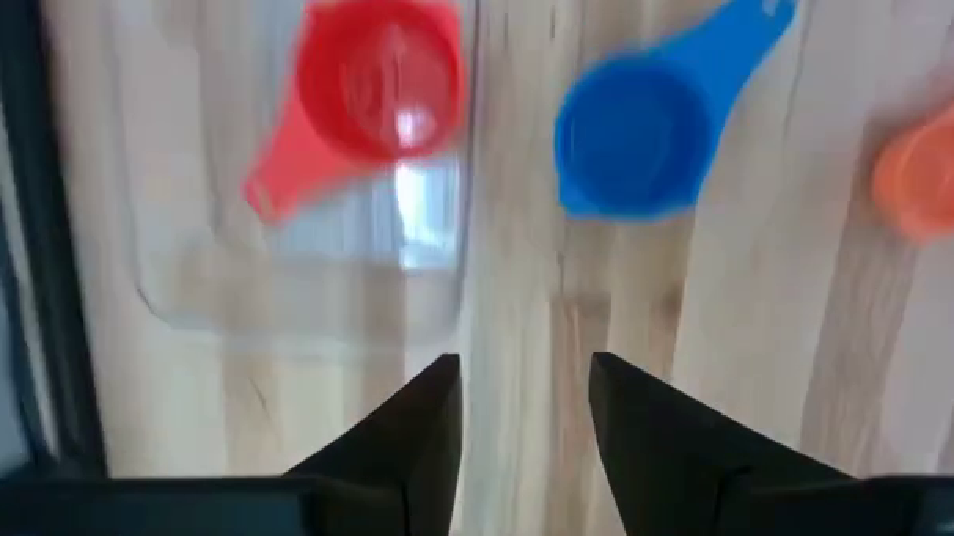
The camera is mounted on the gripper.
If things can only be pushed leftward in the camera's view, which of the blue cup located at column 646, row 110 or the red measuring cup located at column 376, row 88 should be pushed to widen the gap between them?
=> the red measuring cup
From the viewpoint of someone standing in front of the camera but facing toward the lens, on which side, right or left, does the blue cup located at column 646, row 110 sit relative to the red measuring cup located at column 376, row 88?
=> left
